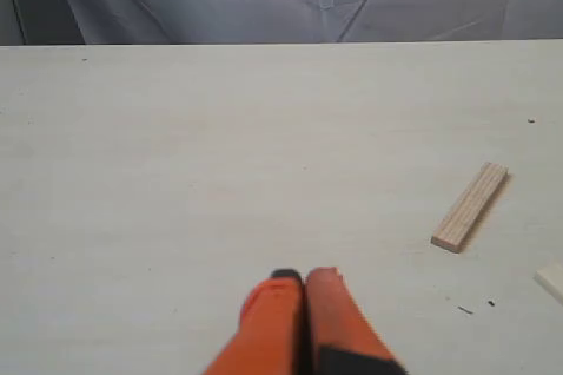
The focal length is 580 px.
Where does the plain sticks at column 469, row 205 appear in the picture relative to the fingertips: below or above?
above
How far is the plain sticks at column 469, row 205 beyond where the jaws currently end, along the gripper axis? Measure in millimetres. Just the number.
280
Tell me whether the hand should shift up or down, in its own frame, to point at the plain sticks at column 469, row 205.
down
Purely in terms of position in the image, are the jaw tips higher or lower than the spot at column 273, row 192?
lower
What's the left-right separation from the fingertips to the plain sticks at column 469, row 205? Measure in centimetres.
12.1 to the right
